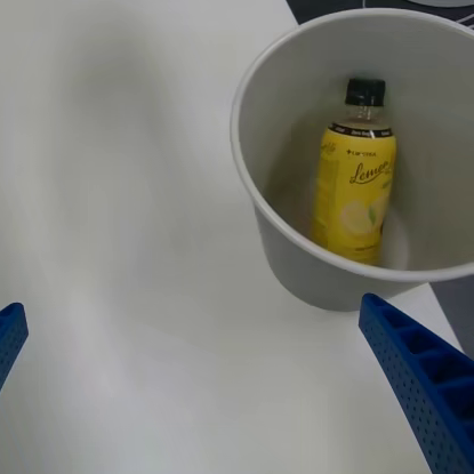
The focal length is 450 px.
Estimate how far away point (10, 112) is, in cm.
63.5
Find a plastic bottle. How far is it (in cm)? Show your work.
Pixel: (355, 184)
Edge pixels: (319, 163), (393, 175)
Size in the image = sqrt((393 - 319)**2 + (175 - 163)**2) = 75 px
Physical size ~ 6.3 cm
Depth = focal length * physical size / size in the image = 450 * 6.3 / 75 = 37.8 cm
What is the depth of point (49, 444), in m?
0.436
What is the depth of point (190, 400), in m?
0.443
